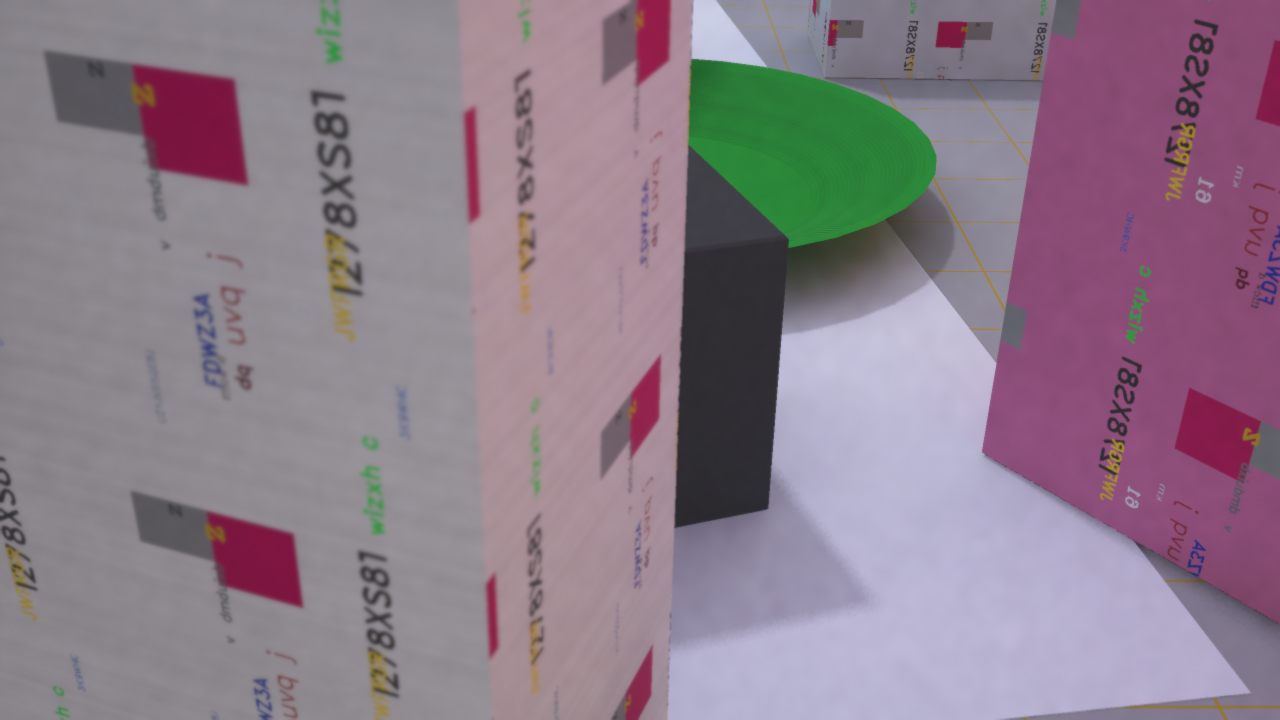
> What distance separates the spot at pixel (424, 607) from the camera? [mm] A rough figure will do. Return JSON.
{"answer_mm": 158}
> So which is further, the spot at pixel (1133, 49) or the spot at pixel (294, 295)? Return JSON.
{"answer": "spot at pixel (1133, 49)"}
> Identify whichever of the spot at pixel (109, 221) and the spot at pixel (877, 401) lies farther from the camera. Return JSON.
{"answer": "spot at pixel (877, 401)"}
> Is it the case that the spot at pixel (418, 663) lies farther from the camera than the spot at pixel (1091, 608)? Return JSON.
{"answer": false}
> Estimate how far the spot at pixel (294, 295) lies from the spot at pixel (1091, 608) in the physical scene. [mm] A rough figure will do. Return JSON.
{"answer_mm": 191}
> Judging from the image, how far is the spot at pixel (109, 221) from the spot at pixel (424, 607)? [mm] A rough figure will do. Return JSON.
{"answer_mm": 54}
